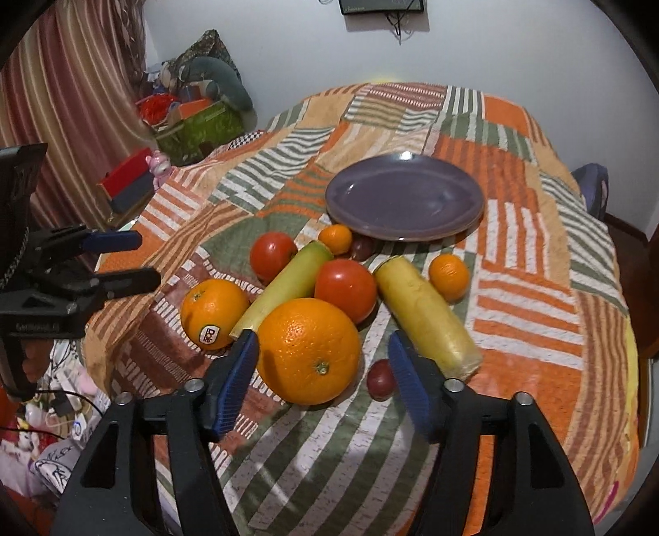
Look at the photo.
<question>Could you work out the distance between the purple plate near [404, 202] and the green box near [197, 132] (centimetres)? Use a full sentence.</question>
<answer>Measured point to point, the purple plate near [404, 202] and the green box near [197, 132] are 142.5 centimeters apart.</answer>
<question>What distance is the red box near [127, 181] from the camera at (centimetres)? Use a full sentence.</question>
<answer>The red box near [127, 181] appears at a camera distance of 76.8 centimeters.</answer>
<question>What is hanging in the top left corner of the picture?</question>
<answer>A striped curtain</answer>
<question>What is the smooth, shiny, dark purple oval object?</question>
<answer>A plate</answer>
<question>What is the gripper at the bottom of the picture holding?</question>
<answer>The gripper is open and isn't holding anything.</answer>
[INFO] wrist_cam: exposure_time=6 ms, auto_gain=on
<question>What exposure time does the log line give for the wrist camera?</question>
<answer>6 ms</answer>
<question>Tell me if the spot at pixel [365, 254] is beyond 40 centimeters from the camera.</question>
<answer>Nope</answer>
